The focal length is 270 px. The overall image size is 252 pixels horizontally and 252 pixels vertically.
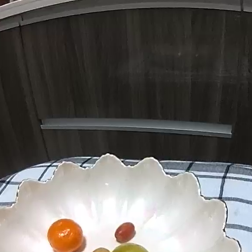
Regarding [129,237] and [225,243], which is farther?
[129,237]

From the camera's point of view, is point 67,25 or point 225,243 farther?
point 67,25

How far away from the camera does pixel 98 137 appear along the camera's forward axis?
81.1 centimetres

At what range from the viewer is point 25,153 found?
0.92m

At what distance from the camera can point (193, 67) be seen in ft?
2.12

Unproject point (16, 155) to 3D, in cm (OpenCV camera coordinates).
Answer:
(-41.2, 9.4, 94.3)

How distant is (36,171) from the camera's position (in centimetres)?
48.1

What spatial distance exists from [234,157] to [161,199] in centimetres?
46.4

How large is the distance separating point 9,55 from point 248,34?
666 mm

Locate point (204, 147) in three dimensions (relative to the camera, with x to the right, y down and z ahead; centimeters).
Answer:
(22.0, 5.7, 73.2)

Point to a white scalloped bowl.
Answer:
[180, 233]

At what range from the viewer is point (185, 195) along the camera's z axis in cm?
31.9

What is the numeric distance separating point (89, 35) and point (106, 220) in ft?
1.64

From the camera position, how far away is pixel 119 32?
0.66 metres

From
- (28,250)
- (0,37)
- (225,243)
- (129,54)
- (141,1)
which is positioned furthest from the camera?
(0,37)

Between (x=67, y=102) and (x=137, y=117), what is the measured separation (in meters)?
0.21

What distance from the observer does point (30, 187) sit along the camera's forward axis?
33.9 cm

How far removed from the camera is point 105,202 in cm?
36.3
